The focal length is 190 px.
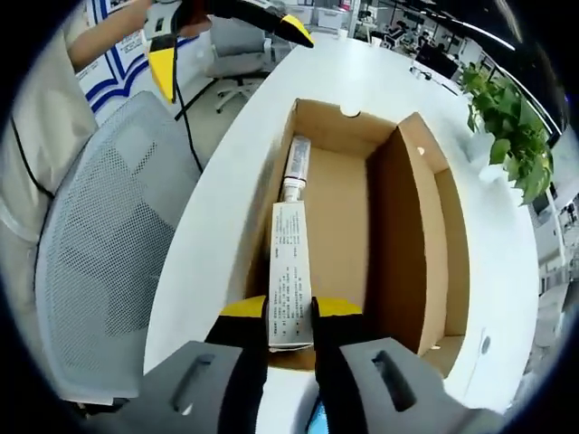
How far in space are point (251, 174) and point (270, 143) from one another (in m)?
0.074

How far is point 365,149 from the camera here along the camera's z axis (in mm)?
278

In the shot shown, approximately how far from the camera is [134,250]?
0.200m

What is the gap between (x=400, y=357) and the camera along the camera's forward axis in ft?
0.144

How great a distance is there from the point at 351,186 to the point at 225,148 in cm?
21.6

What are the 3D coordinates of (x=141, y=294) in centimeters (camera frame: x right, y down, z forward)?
(-22.1, 12.0, 20.0)

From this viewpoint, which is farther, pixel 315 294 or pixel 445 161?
pixel 445 161

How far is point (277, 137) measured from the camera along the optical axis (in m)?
0.315

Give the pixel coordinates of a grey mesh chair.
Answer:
(100, 261)

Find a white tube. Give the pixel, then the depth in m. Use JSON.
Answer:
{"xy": [294, 168], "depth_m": 0.245}

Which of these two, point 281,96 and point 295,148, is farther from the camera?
point 281,96

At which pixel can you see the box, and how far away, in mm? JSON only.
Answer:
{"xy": [416, 236], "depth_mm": 159}

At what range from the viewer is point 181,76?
1.226 meters

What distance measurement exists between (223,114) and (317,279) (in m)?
1.739

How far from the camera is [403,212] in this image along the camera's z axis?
0.626 feet

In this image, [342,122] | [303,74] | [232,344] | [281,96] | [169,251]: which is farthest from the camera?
[303,74]

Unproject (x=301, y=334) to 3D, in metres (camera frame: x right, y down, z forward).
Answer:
(0.006, 0.069, 0.093)

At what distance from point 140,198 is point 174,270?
111 mm

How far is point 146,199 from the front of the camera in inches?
8.41

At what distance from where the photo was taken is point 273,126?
0.330 m
